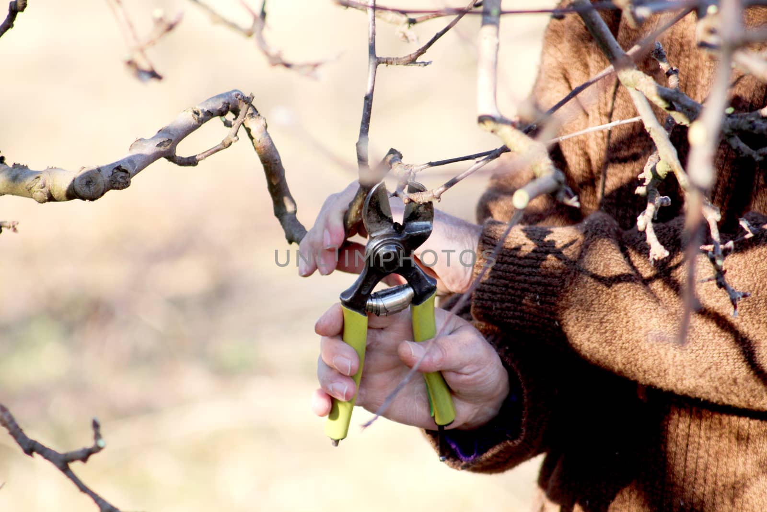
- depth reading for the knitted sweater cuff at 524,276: 70.9 cm.
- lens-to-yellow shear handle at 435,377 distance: 71.3 cm.
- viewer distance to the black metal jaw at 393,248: 63.3 cm.
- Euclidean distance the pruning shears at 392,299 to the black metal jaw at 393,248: 4.1 cm.
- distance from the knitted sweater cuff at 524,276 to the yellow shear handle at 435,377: 10.9 cm.
